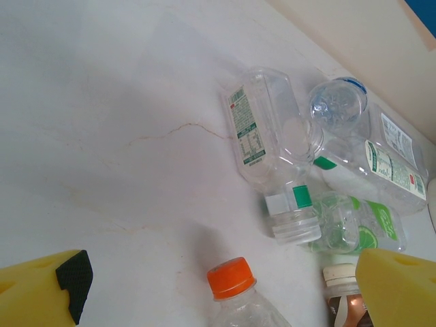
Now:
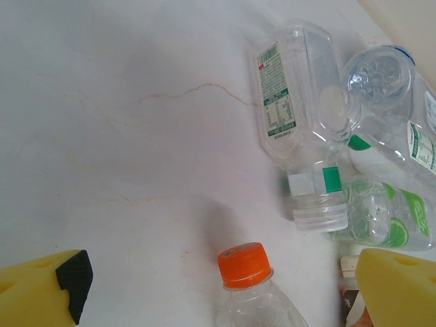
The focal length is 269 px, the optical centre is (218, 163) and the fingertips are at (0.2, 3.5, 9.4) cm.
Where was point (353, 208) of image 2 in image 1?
[325, 220]
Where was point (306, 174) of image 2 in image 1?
[281, 194]
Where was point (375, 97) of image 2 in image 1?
[335, 123]
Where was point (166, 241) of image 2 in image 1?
[160, 263]
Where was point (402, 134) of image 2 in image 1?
[362, 152]
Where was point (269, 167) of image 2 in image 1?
[248, 191]
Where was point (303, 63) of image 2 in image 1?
[266, 101]
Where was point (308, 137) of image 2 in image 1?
[278, 162]
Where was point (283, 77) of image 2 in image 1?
[250, 113]
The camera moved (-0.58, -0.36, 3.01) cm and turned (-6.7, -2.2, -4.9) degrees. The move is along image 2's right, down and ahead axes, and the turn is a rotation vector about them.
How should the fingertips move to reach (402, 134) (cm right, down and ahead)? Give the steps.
Match in image 1: (362, 152)
Lens distortion: small, but the shift is too small to rely on once the turn is undone
Estimated depth ≈ 25.7 cm
Right of the camera ≈ 17.9 cm
Down from the camera ≈ -2.8 cm
Offset = (right, down, depth) - fingertips = (17.9, -2.8, 25.7) - (0.2, 3.5, 9.4) = (17.7, -6.3, 16.3) cm
Between the fingers? no
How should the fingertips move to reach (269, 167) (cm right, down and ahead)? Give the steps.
Match in image 1: (248, 191)
Lens distortion: small
With the camera's turn undone = (248, 191) rotated by (6.7, 2.2, 4.9) degrees = (257, 162)
Parallax in x = 257 - 269 = -12 px
Pixels from centre = 257 - 218 = 39 px
Depth = (focal length · move right - pixels from centre · move ahead) / parallax = (269 · (-0.58) - 39 · 3.01) / (-12) = (-156.02 - 117.39) / (-12) = -273.41 / (-12) = 22.8 cm
Right of the camera = (x - centre x) · depth / focal length = (269 - 218) · 22.8 / 269 = 4.3 cm
Down from the camera = (y - centre y) · depth / focal length = (167 - 163) · 22.8 / 269 = 0.3 cm
Offset = (right, down, depth) - fingertips = (4.3, 0.3, 22.8) - (0.2, 3.5, 9.4) = (4.1, -3.2, 13.4) cm
Between the fingers? no
